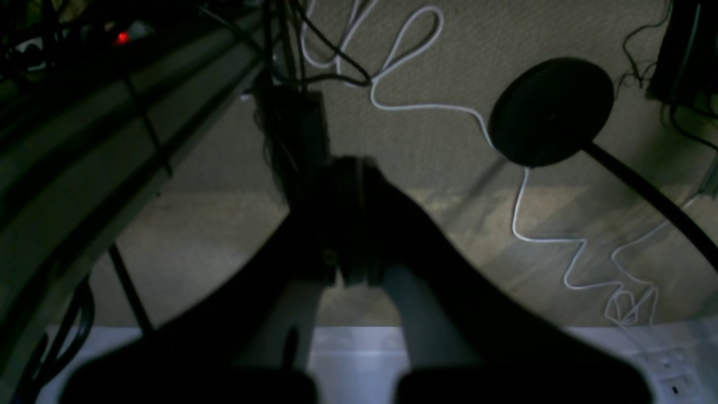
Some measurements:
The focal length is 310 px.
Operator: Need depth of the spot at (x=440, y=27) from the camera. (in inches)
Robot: Roughly 21.1 in
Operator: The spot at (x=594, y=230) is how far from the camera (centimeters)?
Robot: Roughly 86.2 cm
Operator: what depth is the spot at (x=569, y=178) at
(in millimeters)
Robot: Roughly 748 mm
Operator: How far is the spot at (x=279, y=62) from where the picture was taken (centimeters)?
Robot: Roughly 53.1 cm
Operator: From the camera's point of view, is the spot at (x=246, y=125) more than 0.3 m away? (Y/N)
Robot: Y
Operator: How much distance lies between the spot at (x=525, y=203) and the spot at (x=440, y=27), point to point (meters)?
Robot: Roughly 0.491 m
